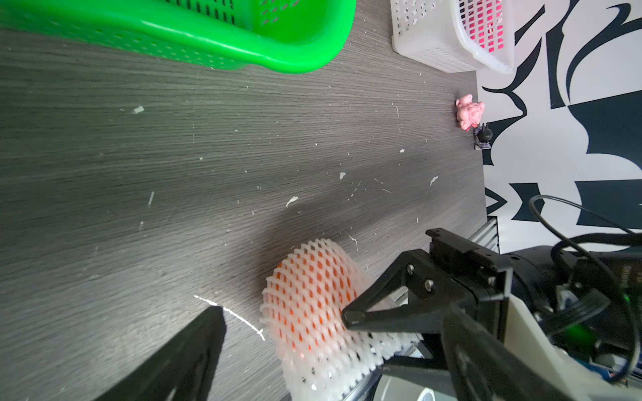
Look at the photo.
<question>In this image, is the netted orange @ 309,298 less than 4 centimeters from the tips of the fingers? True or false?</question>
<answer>false</answer>
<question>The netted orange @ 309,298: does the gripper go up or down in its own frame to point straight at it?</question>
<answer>down</answer>
